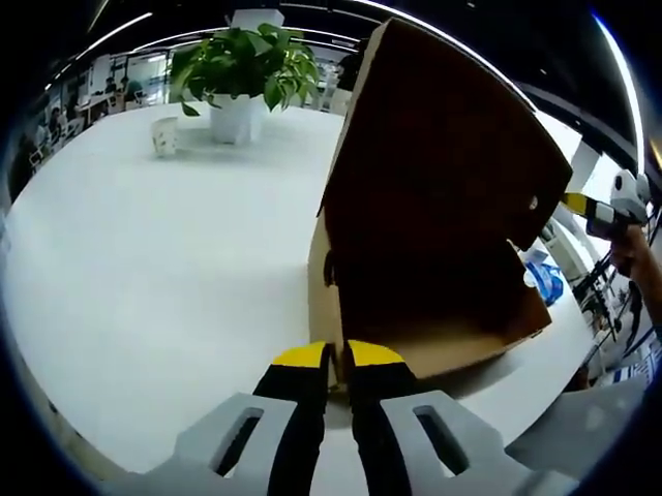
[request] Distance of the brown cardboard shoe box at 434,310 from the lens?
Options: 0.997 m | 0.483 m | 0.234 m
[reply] 0.234 m
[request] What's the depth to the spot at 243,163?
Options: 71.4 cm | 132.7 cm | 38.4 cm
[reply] 38.4 cm
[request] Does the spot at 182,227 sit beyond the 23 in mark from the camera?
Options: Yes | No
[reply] No
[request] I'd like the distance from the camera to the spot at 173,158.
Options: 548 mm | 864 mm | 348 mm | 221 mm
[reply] 348 mm
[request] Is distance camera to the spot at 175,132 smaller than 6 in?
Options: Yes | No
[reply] No
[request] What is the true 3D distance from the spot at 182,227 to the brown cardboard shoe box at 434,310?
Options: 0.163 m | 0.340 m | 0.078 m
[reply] 0.340 m
